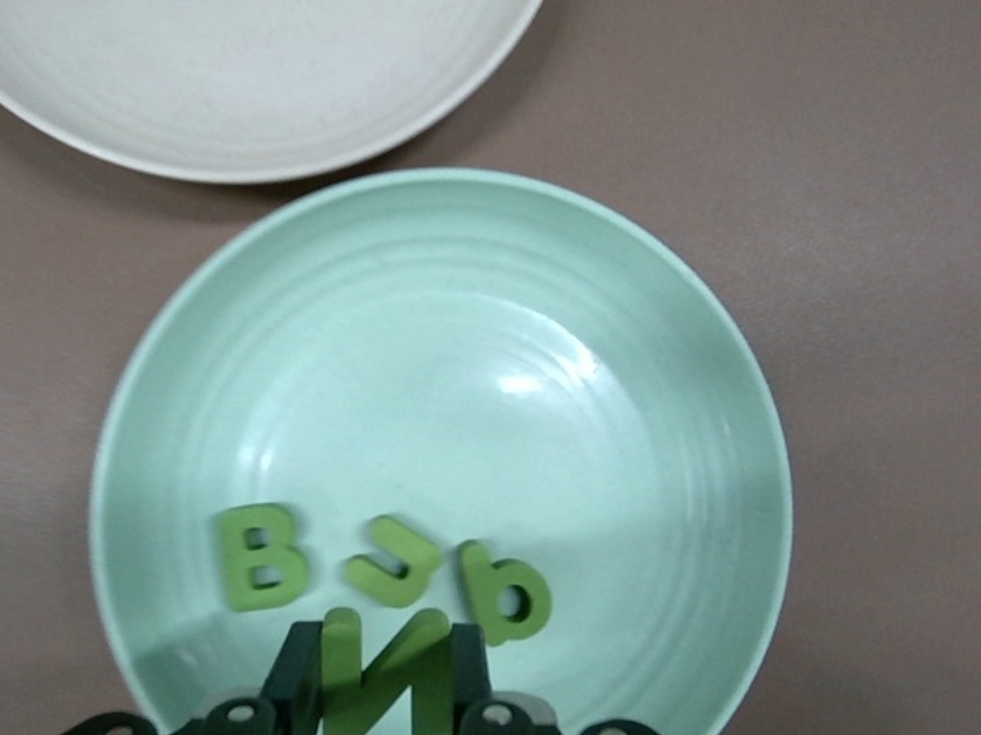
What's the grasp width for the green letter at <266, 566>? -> 2 cm
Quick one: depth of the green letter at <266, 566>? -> 20 cm
